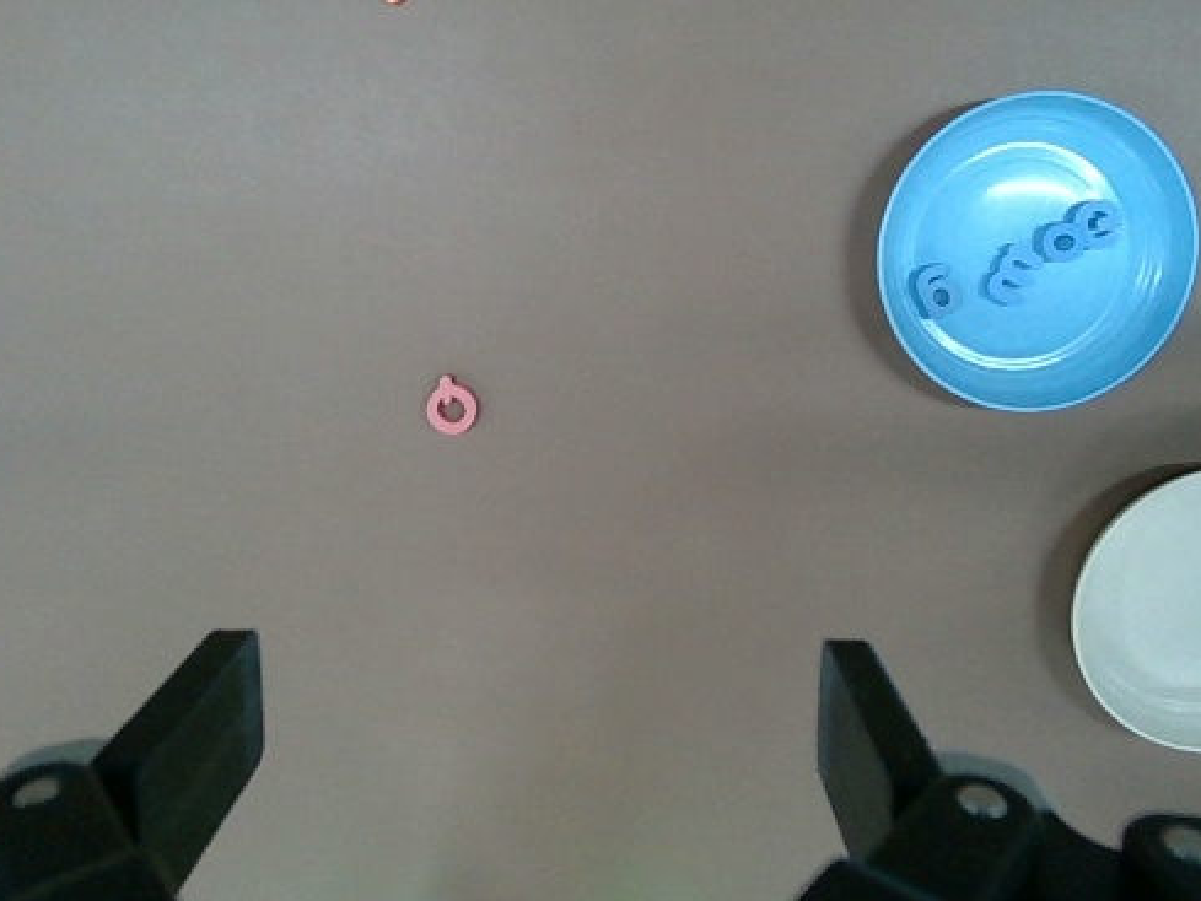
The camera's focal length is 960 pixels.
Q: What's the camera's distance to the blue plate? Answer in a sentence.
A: From where the picture was taken, the blue plate is about 0.592 m away.
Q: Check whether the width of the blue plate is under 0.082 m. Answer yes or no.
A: No.
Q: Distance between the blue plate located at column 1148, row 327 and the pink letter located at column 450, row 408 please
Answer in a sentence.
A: From the blue plate to the pink letter it is 0.445 m.
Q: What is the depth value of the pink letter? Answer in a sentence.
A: Measured from the camera, the pink letter is 0.622 m away.
